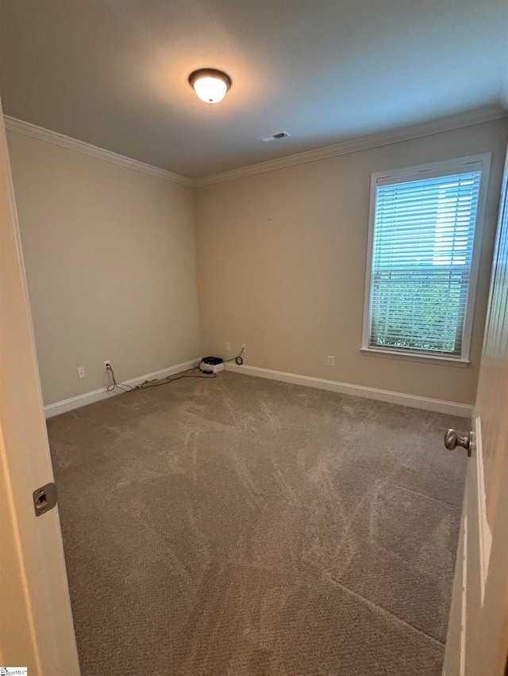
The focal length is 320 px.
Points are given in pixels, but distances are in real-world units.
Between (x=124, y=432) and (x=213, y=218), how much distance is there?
2.94 m

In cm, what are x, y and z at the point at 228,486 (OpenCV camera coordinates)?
(-16, 98, 210)

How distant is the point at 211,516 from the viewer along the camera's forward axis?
1847mm

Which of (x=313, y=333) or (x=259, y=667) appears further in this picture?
(x=313, y=333)

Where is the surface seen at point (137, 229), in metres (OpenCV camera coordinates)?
(-1.37, -1.28, 3.77)

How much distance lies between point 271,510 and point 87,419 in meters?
2.11

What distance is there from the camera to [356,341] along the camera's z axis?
351cm

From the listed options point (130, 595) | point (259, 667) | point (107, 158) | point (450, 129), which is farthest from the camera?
point (107, 158)

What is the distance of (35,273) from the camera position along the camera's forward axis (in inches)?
116

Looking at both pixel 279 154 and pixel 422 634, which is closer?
pixel 422 634

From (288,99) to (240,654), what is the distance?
3229mm

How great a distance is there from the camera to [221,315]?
456 centimetres

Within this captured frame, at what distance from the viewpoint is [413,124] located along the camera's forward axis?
2.83 metres

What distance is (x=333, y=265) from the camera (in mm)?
3527

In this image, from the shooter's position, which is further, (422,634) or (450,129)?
(450,129)

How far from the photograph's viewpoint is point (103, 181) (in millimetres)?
3375

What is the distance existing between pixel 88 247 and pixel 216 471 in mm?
2600

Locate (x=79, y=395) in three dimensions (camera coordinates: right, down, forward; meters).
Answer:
(-1.85, 0.61, 3.39)

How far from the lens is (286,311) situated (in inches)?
156

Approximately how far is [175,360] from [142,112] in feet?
9.46

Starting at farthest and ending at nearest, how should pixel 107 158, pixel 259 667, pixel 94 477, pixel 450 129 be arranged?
pixel 107 158 → pixel 450 129 → pixel 94 477 → pixel 259 667

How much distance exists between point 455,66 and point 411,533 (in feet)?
9.35

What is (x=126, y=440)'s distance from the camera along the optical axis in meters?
2.71
